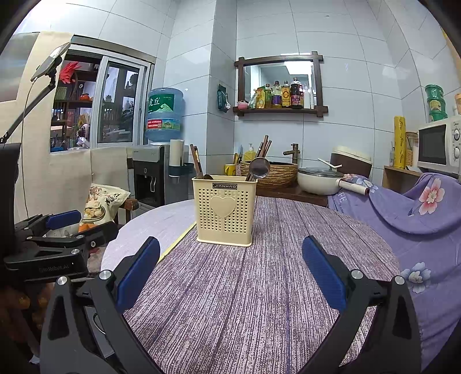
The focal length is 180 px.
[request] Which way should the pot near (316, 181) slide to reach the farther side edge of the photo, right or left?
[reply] Left.
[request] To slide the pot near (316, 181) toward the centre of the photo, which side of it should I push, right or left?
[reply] Right.
